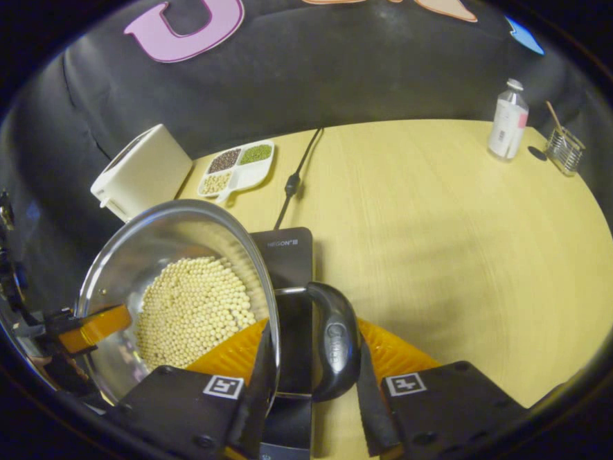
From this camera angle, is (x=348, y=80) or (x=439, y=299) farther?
(x=348, y=80)

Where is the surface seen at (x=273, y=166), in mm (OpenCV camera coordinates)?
(-65, -141, 420)

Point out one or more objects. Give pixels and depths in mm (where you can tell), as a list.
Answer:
- wire holder [564, 149]
- small bottle [507, 119]
- black induction cooktop [288, 253]: 226 mm

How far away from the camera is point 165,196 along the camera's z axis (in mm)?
398

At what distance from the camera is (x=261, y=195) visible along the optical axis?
1.247ft

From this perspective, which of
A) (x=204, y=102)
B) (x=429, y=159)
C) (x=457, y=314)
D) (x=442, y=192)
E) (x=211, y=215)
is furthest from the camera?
(x=204, y=102)

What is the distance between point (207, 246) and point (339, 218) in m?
0.182

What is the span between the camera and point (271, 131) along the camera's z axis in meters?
0.472

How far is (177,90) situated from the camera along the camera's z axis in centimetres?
33.2

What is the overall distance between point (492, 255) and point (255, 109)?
1.731ft

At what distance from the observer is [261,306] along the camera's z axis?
16.7 centimetres

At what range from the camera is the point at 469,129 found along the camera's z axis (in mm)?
358

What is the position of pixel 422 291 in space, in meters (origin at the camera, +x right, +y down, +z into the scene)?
(0.131, 0.079, 0.221)

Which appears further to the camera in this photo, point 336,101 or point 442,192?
point 336,101

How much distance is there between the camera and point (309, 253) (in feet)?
0.734

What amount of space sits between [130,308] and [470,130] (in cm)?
71.6

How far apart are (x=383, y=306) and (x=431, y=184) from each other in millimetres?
221

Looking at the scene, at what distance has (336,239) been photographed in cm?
29.3
